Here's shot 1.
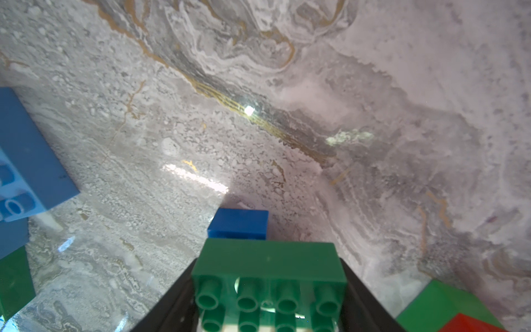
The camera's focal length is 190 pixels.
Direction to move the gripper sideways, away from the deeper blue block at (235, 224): right.
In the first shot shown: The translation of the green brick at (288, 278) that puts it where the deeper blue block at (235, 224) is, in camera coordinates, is 0.026 metres left, 0.009 metres up and 0.033 metres forward.
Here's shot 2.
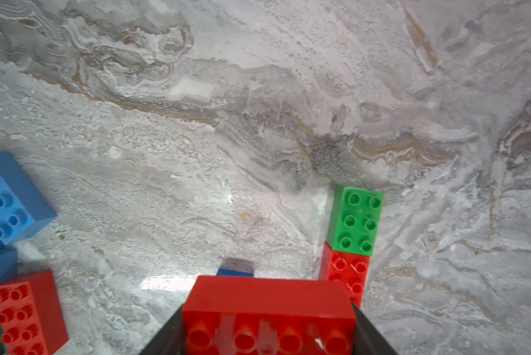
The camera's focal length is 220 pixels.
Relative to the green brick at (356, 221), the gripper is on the left.
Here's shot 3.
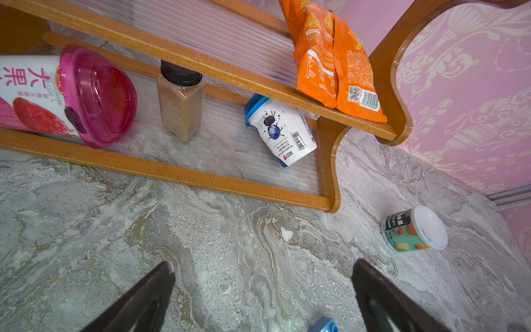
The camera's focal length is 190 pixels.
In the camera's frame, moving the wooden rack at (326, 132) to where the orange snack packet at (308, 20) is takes 0.078 metres left, 0.079 metres up and 0.173 metres back.
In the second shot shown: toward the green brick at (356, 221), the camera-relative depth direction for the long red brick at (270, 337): farther
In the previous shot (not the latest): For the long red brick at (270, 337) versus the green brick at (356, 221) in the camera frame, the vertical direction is down.
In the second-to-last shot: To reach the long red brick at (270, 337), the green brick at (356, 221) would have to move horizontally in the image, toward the left.
